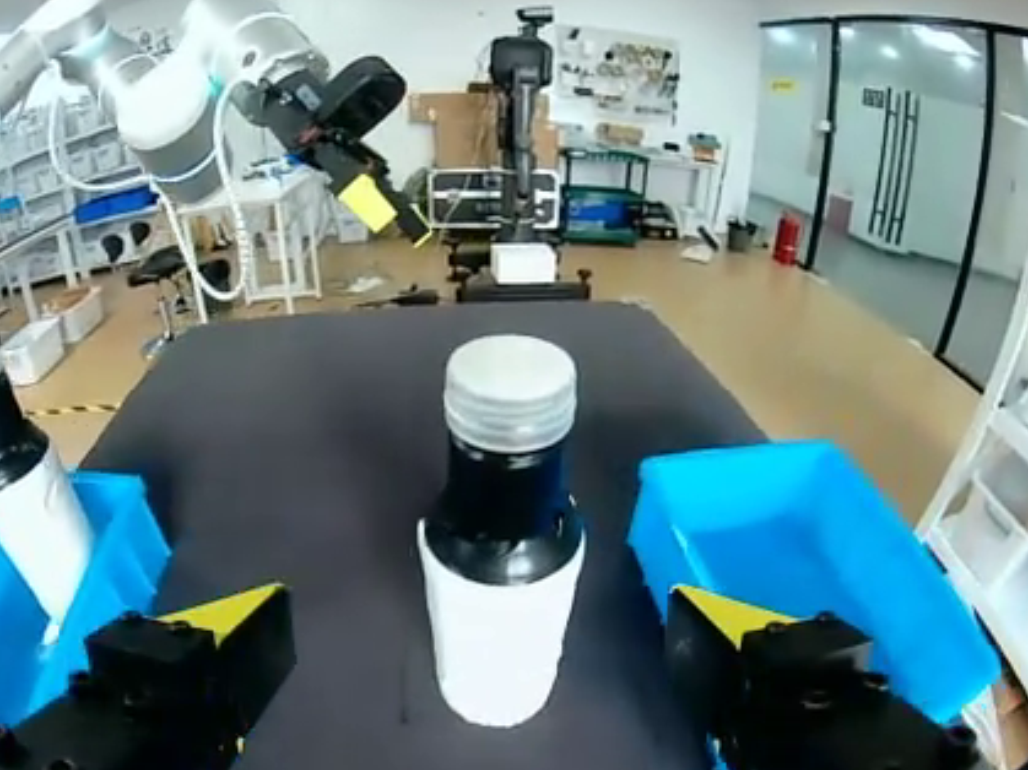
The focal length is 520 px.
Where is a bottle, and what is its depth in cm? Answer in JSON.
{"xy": [499, 540], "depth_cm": 17.1}
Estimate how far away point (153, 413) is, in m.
0.468
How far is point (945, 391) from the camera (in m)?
2.198
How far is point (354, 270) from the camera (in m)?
3.217
